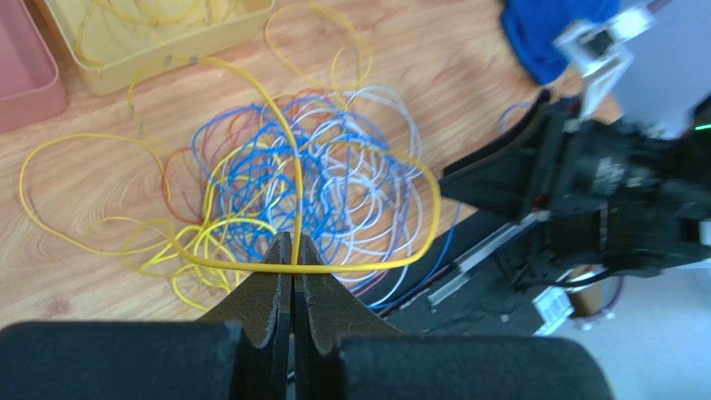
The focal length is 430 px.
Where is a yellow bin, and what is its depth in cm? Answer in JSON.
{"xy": [192, 14], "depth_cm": 42.0}
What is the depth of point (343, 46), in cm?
47.7
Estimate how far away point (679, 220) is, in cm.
38.8
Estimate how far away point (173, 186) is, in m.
0.384
